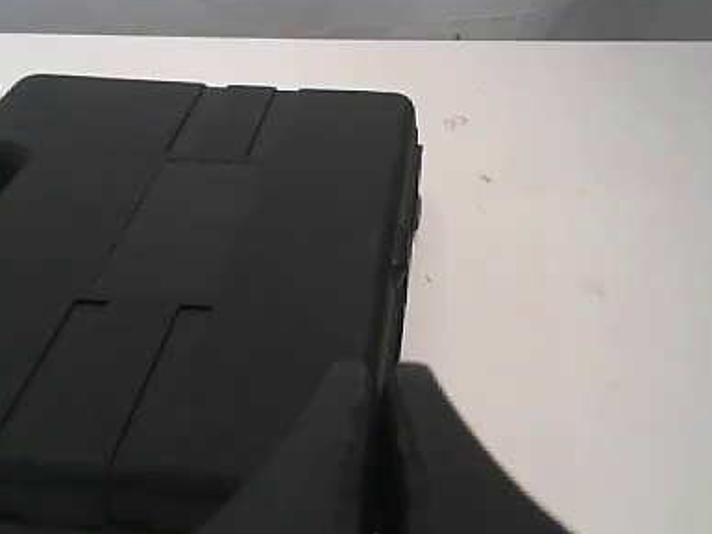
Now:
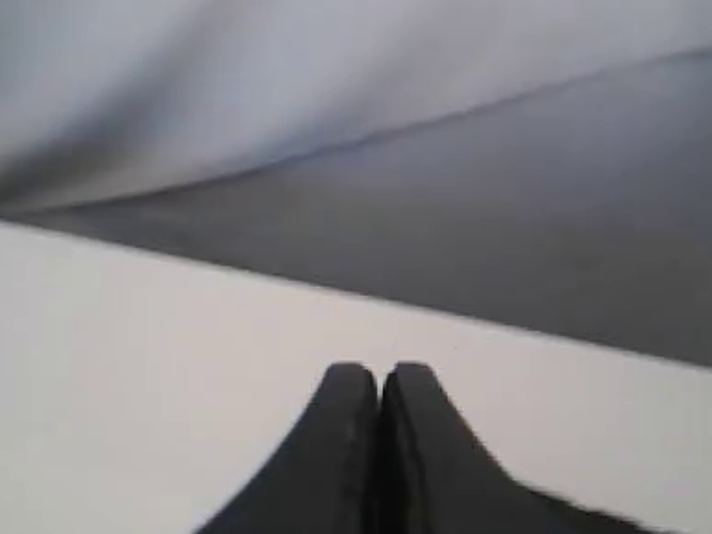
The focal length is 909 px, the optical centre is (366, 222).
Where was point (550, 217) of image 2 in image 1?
[203, 3]
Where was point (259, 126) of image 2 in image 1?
out of view
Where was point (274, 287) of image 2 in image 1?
out of view
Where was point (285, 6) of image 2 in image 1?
out of view
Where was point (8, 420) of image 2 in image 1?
out of view
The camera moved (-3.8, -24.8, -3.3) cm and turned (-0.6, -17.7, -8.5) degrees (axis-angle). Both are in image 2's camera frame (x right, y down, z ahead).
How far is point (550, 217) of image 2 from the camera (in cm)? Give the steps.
In image 1: (203, 3)
Lens distortion: small
Without the rotation = (203, 3) rotated by (0.6, 17.7, 8.5) degrees = (520, -8)
Disparity in y = -8 - 217 = -225 px
Pixels from centre = -8 - 222 = -230 px
Depth = (focal length * move down - pixels from centre * move ahead) / disparity = (909 * (-24.8) - (-230) * (-3.3)) / (-225) = (-22543.2 - 759) / (-225) = -23302.2 / (-225) = 103.6 cm
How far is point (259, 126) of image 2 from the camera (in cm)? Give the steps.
In image 1: out of view, so can't triangulate
Depth by eye ≈ 109.9 cm
